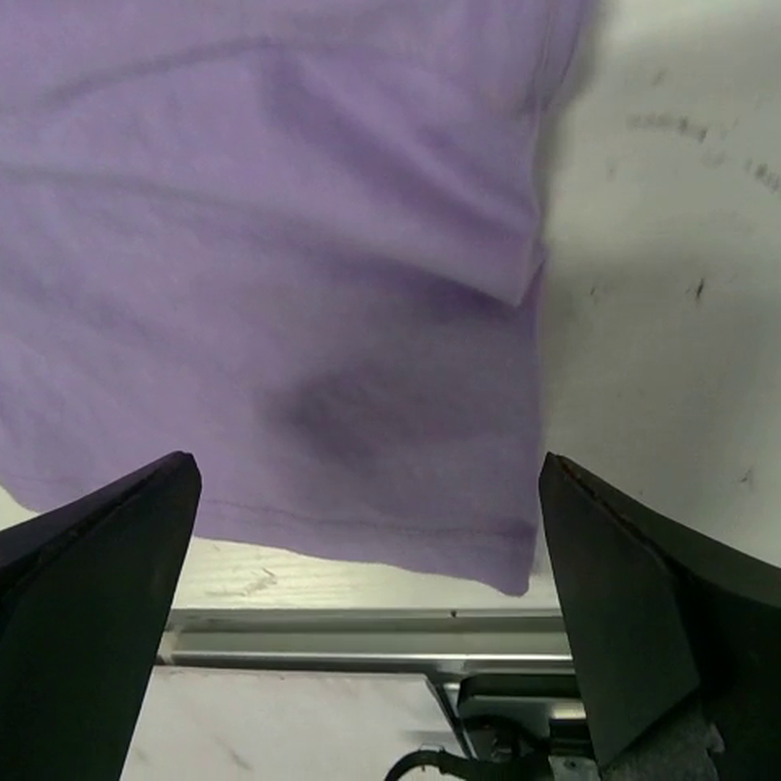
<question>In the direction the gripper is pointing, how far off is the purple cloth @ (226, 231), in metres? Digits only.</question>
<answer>0.049</answer>
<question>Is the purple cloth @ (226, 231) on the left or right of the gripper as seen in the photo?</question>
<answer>left</answer>
